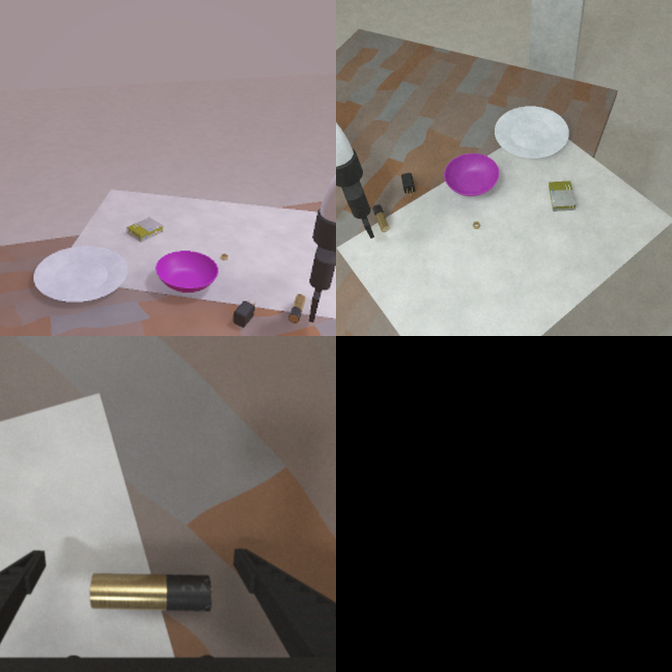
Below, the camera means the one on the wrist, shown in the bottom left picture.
Operator: Check whether the battery at (150, 592) sits less than 0.57 inches away from the jaw tips. Yes or no?
Robot: No.
